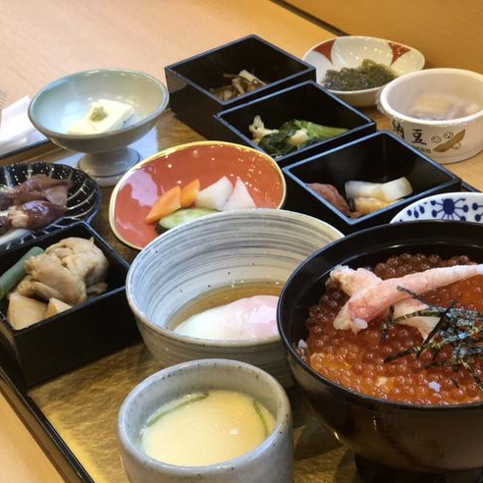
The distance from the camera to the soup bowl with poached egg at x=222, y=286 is 67.9 cm.
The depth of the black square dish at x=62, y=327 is 65.0 cm.
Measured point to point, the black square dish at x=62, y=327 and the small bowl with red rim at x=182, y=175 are 16.3 cm apart.
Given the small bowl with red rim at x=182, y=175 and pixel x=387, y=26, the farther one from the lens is pixel x=387, y=26.
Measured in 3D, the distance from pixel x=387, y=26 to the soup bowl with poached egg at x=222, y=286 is 31.6 cm.
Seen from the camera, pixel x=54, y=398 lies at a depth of 65.1 cm.
